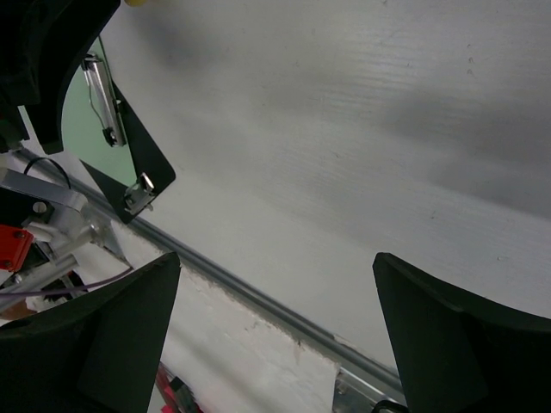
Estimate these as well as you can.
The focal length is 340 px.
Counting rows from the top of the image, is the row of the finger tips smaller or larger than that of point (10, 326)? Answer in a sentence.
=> The row number is smaller for the finger tips.
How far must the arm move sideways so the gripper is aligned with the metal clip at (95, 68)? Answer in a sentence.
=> The lateral shift required before the jaws line up with the metal clip at (95, 68) is 6.6 inches to the left.
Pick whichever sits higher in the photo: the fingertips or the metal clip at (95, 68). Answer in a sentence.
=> In the photo, the metal clip at (95, 68) appears higher than the fingertips.
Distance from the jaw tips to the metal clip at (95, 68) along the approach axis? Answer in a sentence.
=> The along-axis distance from the fingertips to the metal clip at (95, 68) works out to 8.9 inches.
